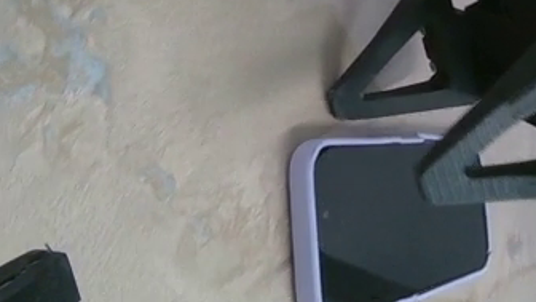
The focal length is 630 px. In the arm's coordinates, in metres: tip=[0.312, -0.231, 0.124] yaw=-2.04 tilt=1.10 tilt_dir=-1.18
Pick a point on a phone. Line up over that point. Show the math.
Phone: pixel (375, 250)
Going straight down, the gripper lands at: (12, 274)
Error right in the picture ≈ 0.149 m
Error up in the picture ≈ 0.006 m
Picture right, in the arm's axes = (cos(yaw), sin(yaw)) = (cos(-2.04), sin(-2.04)) = (-0.452, -0.892)
Picture up, in the arm's axes = (-sin(yaw), cos(yaw)) = (0.892, -0.452)
Move = error right × picture right + error up × picture up = 0.149 × (-0.452, -0.892) + 0.006 × (0.892, -0.452) = (-0.062, -0.136) m
Goal = tip + move = (0.312, -0.231) + (-0.062, -0.136) = (0.250, -0.367) m
Distance to move = √((-0.062)² + (-0.136)²) = 0.149 m
Lined up already (within 0.02 m)? 0.149 ≥ 0.02, so no
